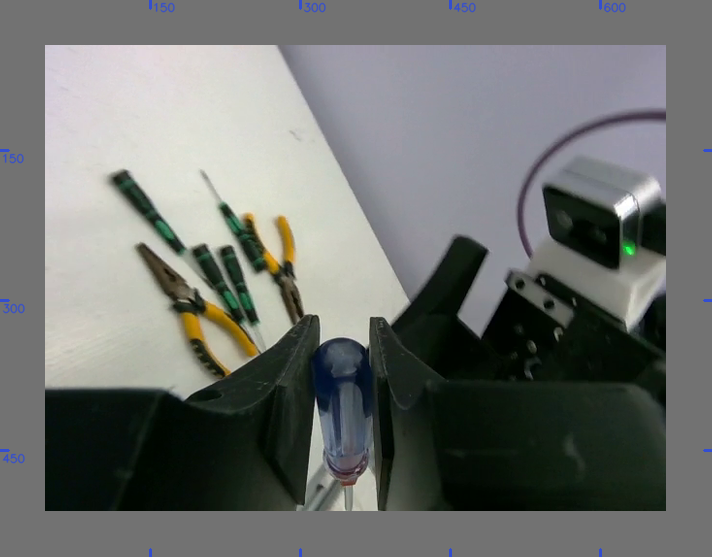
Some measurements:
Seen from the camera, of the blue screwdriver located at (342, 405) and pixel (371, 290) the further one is pixel (371, 290).
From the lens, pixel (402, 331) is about 21.2 cm away.
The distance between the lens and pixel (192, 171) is 45.3 cm.
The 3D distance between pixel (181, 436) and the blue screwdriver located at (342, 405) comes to 9.0 cm.
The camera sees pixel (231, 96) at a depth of 56.8 cm.
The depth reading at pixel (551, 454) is 3.1 cm.
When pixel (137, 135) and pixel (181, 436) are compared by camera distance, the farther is pixel (137, 135).
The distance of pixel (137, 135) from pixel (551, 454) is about 49.0 cm.
